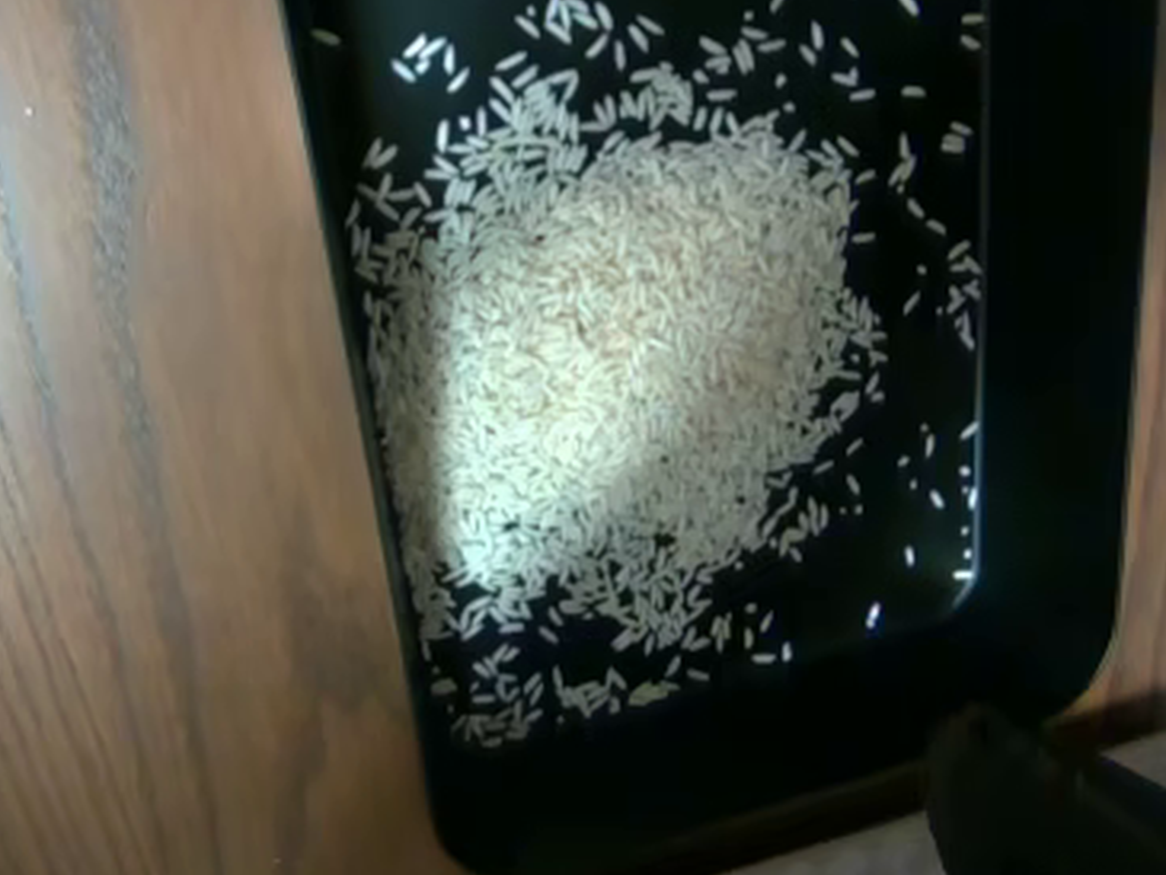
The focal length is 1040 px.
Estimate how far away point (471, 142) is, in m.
0.236
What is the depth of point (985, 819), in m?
0.082
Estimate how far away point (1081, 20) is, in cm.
24.0
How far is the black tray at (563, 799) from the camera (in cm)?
25.5
